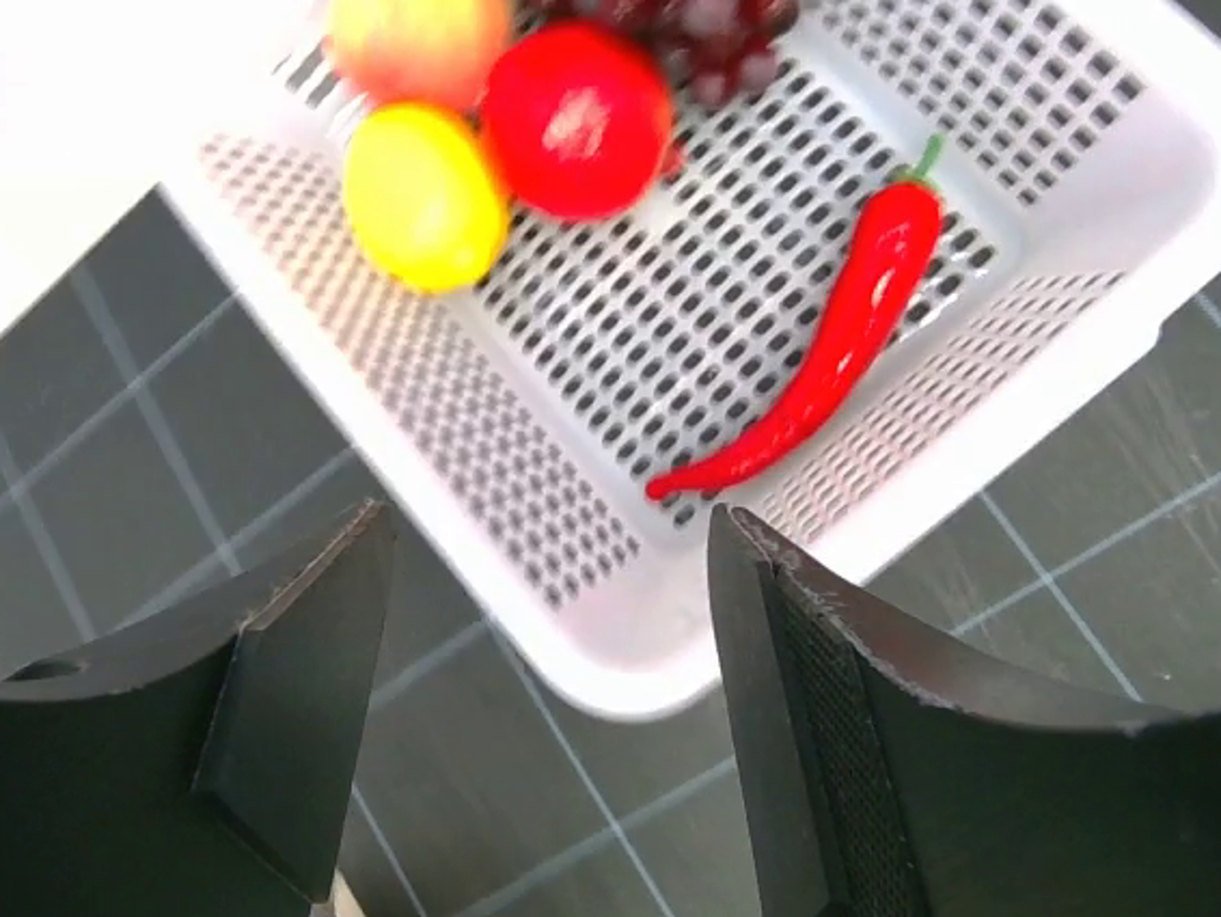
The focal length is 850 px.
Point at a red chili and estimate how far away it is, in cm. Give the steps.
Pixel: (896, 236)
Edge pixels: (708, 490), (935, 197)
Apparent size = √((935 - 708)² + (490 - 197)²) = 371 px
Actual size ≈ 13.9 cm
Distance = focal length × actual size / apparent size = 850 × 13.9 / 371 = 31.8 cm
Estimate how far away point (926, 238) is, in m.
0.31
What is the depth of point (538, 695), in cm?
38.6
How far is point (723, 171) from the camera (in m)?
0.36
